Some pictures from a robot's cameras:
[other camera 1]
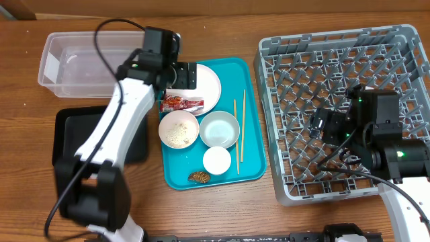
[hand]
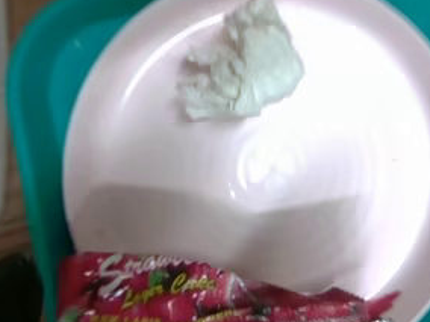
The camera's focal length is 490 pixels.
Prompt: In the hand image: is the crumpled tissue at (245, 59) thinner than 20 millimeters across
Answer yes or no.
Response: no

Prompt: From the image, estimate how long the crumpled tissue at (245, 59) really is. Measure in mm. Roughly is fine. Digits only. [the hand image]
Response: 60

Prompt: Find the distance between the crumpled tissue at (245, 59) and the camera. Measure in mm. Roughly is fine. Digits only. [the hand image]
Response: 229

